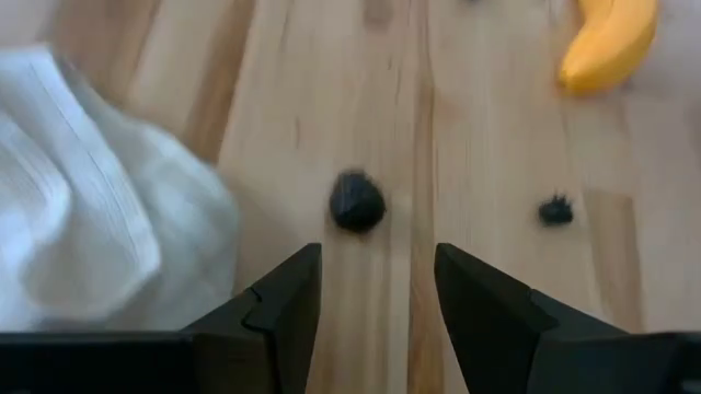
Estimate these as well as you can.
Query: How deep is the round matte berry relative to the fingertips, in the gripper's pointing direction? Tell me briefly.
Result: Along the tool axis, the round matte berry sits beyond the tool tip by 3.7cm.
